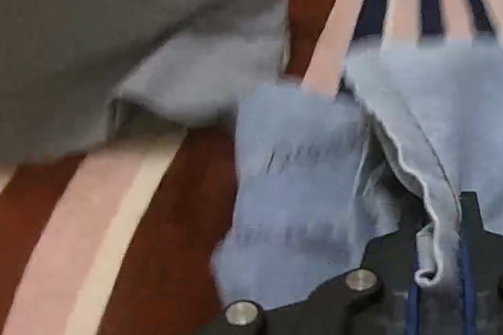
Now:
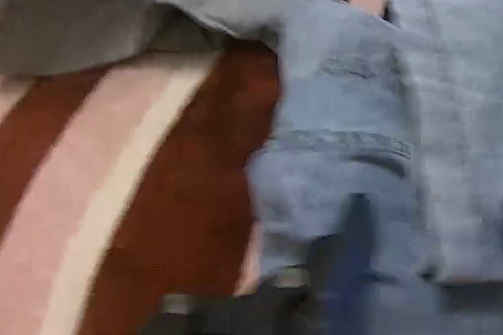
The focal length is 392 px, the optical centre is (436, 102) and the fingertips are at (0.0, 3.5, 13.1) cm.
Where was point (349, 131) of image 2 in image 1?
[298, 223]
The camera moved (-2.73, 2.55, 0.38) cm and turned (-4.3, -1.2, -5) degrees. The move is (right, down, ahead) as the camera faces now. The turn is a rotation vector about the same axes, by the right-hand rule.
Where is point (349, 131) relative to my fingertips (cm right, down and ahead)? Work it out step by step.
Same point in image 1: (298, 223)
Lens distortion: too large to triangulate
Estimated depth ≈ 14.9 cm
Right of the camera = (x - centre x) * depth / focal length = (349 - 436) * 14.9 / 392 = -3.3 cm
Down from the camera = (y - centre y) * depth / focal length = (131 - 102) * 14.9 / 392 = 1.1 cm
From the fingertips = (right, down, depth) - fingertips = (-3.3, 1.1, 14.9) - (0.0, 3.5, 13.1) = (-3.3, -2.4, 1.8) cm
Is that point where the fingertips would close? no
